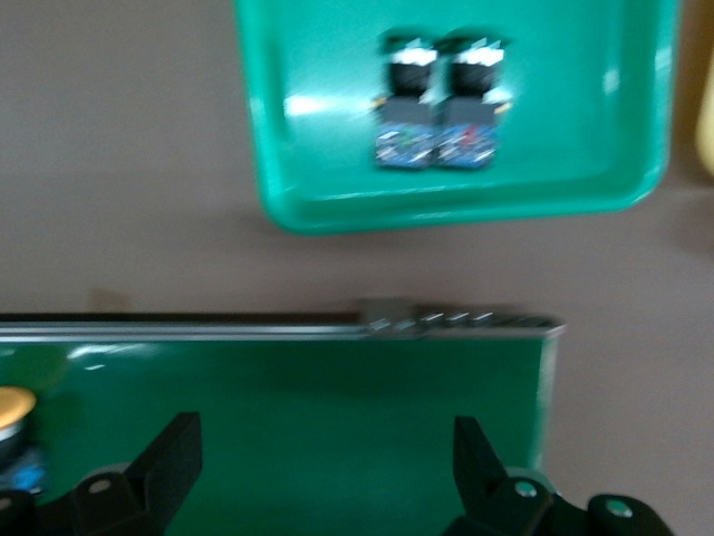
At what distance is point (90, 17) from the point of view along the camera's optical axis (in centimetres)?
27.4

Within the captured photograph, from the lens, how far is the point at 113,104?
286 millimetres

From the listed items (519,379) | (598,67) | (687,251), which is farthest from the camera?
(687,251)

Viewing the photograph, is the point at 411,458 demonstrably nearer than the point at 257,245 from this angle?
Yes

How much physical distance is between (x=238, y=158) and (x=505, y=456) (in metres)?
0.259

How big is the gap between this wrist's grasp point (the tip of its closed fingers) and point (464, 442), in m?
0.055

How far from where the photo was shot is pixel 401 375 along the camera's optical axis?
0.251 m

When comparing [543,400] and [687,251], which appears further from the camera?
[687,251]

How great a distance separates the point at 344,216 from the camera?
0.283 m

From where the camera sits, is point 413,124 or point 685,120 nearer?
point 413,124

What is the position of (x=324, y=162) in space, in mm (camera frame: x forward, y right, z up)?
(290, -24, 72)

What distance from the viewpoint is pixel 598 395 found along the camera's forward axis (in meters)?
0.330

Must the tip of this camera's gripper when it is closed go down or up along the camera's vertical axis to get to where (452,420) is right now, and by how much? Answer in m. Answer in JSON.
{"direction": "down", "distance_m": 0.031}

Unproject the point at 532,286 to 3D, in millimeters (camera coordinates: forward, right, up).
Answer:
(310, 124, -12)

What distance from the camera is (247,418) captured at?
258mm

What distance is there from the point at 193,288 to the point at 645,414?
359 millimetres

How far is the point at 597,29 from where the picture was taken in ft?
0.881

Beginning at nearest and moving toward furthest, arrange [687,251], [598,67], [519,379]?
[519,379]
[598,67]
[687,251]

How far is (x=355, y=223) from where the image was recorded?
28.0 centimetres

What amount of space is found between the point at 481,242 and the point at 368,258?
8.0 centimetres

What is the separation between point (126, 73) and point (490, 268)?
279 millimetres

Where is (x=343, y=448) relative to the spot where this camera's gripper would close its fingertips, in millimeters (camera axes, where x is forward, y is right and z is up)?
(98, 1, -49)

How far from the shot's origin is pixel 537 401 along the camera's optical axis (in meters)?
0.258

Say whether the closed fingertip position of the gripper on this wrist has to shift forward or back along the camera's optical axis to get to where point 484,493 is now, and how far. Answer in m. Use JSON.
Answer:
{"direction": "back", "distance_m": 0.051}

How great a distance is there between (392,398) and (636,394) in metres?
0.208

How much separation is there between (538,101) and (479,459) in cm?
24.3

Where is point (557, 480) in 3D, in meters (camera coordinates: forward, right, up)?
(0.348, 0.161, -0.172)
